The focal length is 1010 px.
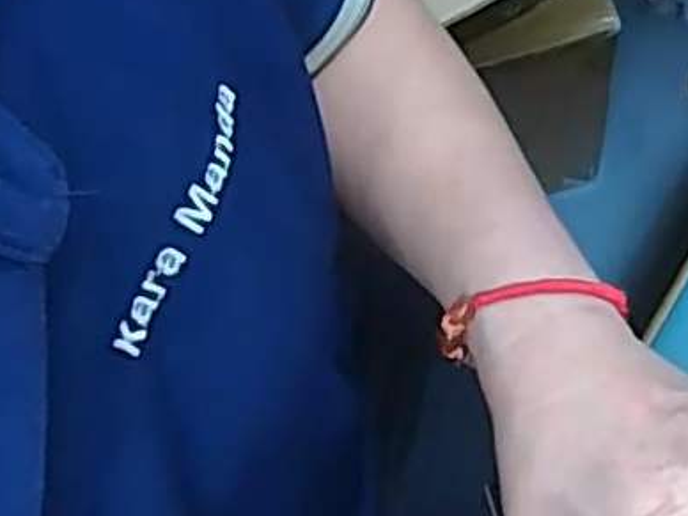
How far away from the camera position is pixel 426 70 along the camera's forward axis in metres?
0.388

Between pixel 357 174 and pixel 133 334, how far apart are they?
13.5cm

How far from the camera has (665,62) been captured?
1.223 m

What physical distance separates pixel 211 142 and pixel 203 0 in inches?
1.40

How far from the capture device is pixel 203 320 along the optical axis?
271mm

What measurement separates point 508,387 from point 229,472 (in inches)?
3.25

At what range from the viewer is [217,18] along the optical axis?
0.883ft

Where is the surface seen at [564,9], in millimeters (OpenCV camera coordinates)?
(198, -224, 882)

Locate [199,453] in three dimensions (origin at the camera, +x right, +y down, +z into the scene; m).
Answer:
(-0.034, 0.050, 0.277)

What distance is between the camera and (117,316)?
0.831 feet

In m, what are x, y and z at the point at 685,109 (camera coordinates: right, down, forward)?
(0.429, -0.188, 1.210)

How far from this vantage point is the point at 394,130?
0.372 meters

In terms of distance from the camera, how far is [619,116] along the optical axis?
1235 millimetres

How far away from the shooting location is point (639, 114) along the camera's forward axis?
1.229 metres

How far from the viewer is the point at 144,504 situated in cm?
26.7
